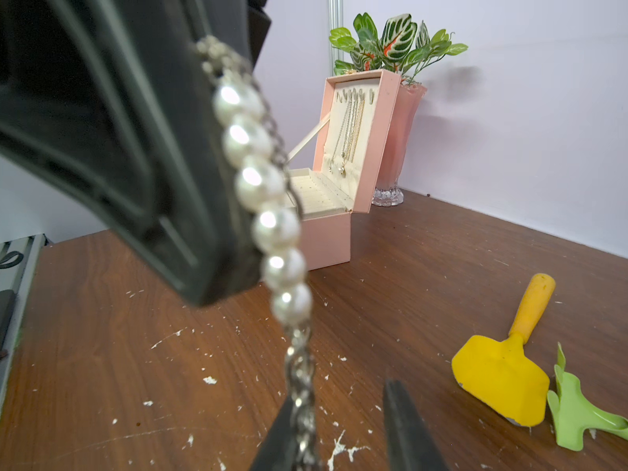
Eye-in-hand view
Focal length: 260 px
Question: Where in the image do you see the yellow spade, and how far from the camera (in cm)?
Answer: (502,383), 22 cm

Question: depth of point (571,336)
Answer in cm. Round it. Leave out the unit.
Answer: 26

Question: How far back from the lens is point (209,328), in cm? Round it. Leave out the unit.
Answer: 32

Question: Given point (577,91) and the green rake, return the one farther from the camera.
Answer: point (577,91)

